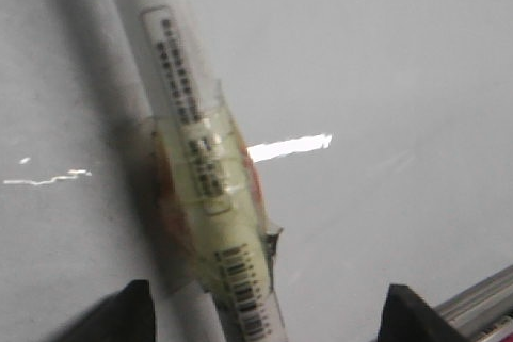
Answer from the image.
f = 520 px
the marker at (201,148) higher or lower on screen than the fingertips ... Higher
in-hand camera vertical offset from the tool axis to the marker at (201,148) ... 39 millimetres up
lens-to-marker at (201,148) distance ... 105 millimetres
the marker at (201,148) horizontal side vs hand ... Left
